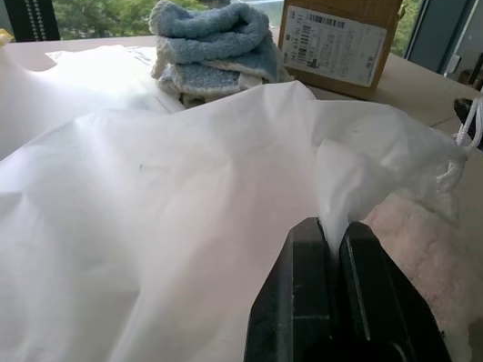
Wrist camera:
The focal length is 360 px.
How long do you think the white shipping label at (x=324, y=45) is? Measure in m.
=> about 0.121 m
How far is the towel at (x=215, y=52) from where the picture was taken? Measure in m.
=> about 0.343 m
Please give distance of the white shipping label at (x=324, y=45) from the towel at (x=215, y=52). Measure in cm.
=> about 16.3 cm
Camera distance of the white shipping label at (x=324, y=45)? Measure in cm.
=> about 44.6 cm
